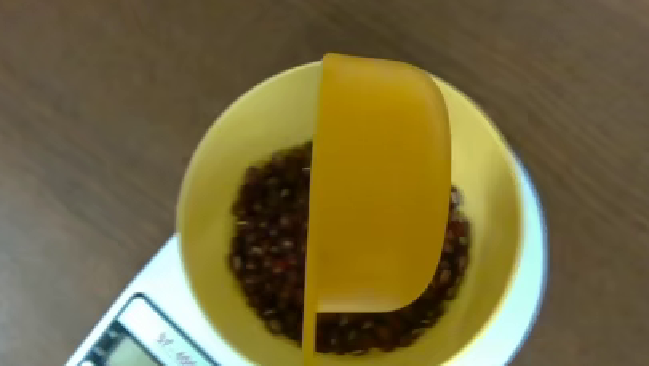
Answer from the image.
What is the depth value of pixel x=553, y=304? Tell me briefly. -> The camera sees pixel x=553, y=304 at a depth of 0.245 m.
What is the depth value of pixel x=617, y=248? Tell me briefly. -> The camera sees pixel x=617, y=248 at a depth of 0.250 m.
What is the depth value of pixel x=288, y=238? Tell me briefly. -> The camera sees pixel x=288, y=238 at a depth of 0.214 m.
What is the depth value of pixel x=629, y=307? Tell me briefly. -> The camera sees pixel x=629, y=307 at a depth of 0.241 m.
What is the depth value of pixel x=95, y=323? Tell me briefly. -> The camera sees pixel x=95, y=323 at a depth of 0.260 m.
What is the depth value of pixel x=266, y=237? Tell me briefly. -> The camera sees pixel x=266, y=237 at a depth of 0.212 m.
